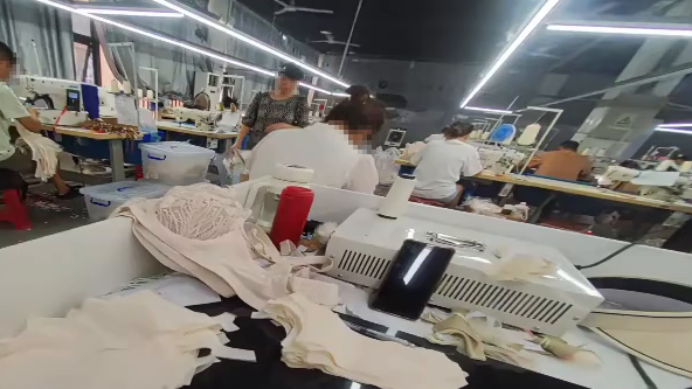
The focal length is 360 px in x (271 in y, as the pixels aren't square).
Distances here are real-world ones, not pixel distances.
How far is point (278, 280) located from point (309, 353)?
7.06 inches

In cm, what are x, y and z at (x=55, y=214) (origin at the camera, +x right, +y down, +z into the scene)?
(-206.3, 12.1, 223.5)

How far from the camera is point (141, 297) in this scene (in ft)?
1.209

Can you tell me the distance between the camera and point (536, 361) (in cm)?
52.1

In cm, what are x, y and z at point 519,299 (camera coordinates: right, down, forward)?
(25.9, 21.9, 61.3)

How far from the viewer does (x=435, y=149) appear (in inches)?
123.29

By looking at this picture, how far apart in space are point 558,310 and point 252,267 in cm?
47.6

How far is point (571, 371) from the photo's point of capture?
0.528 m

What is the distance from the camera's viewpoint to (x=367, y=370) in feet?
1.234

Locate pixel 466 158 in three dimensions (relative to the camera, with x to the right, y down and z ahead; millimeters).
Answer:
(865, -312, 3393)

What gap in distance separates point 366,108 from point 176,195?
99.0 centimetres

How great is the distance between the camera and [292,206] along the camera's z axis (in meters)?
0.712

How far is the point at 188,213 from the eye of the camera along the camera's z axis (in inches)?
18.12

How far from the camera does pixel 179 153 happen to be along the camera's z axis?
253.1cm

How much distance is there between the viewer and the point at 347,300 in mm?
579

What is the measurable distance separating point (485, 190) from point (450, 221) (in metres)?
3.325
